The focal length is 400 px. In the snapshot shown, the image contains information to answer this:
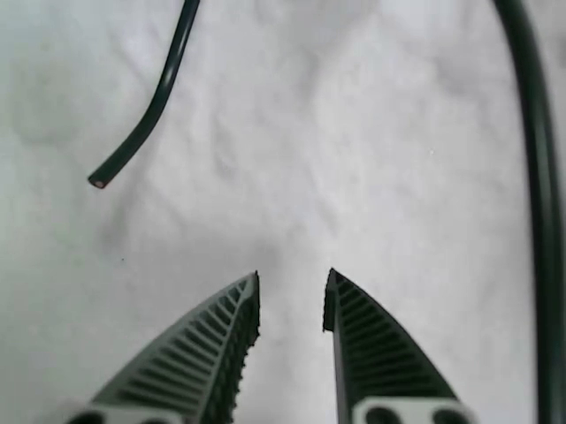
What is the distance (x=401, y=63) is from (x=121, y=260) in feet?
0.39

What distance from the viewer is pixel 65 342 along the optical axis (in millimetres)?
156

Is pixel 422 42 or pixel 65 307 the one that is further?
pixel 65 307

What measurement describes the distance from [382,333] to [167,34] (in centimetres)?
11.7

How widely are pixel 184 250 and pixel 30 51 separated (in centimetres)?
9.1

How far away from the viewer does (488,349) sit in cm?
13.8

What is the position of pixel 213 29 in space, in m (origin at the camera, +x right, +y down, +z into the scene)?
(-0.020, -0.060, 0.136)

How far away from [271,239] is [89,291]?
72 millimetres

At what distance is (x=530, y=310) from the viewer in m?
0.14

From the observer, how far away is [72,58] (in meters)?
0.14

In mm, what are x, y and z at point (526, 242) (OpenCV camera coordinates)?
(83, 11, 132)

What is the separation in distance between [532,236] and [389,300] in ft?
0.17

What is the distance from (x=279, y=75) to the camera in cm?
13.5

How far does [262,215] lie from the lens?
14.1 centimetres

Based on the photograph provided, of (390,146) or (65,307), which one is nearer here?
(390,146)

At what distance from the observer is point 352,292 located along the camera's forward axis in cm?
11.8

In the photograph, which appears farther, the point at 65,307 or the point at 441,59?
the point at 65,307

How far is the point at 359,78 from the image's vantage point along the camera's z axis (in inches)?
5.18

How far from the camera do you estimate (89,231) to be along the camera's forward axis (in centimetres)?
15.0

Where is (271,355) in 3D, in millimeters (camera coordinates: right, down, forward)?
(-1, 54, 146)

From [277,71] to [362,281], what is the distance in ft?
0.25
